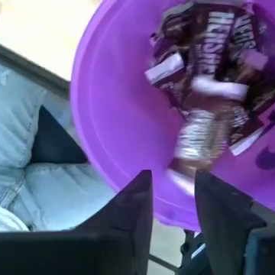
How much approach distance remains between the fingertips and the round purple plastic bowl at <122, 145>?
about 5.6 centimetres

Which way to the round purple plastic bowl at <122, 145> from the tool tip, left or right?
left

